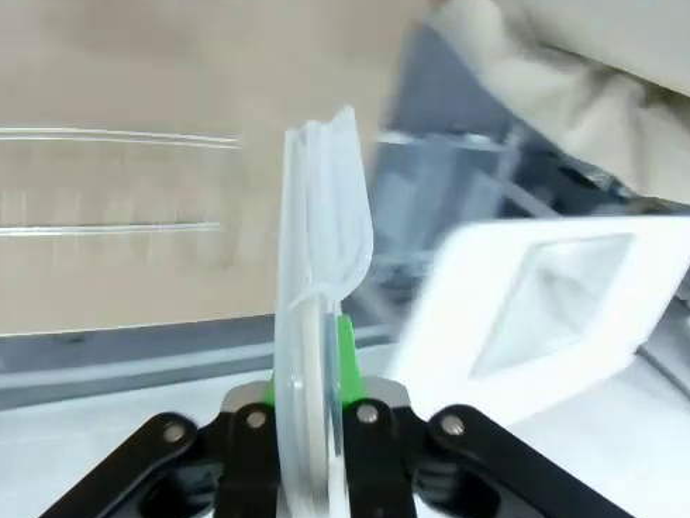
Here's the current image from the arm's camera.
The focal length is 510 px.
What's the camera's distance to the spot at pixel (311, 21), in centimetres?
42 centimetres.
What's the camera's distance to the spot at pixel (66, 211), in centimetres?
41 centimetres.
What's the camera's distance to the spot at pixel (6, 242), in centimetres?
39 centimetres.
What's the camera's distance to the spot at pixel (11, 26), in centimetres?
31 centimetres.
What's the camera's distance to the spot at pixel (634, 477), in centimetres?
109 centimetres.
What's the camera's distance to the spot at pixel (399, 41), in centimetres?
47 centimetres.
